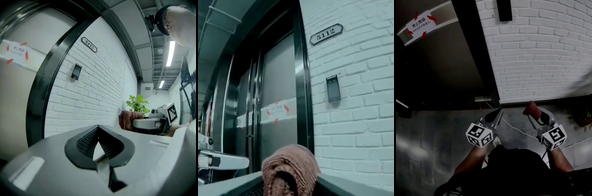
how far past the spot at pixel (326, 116) is the number plate at pixel (324, 34), depth-wise
1: 8.2 cm
2: 16.4 cm

2

Could you estimate how far the folded reddish-brown cloth at pixel (289, 168) is from the camera?
1: 48.8 cm
2: 11.9 cm
3: 24.1 cm
4: 5.9 cm

4

distance camera the spot at pixel (250, 102)
1: 144.0 cm
2: 251.8 cm
3: 440.4 cm

1

How far is the spot at pixel (221, 132) from me, looking through this camera?
1: 169.2 cm
2: 89.2 cm

1

Which is the more distant of the spot at pixel (261, 60) and the spot at pixel (265, 150)?
1: the spot at pixel (265, 150)
2: the spot at pixel (261, 60)

2

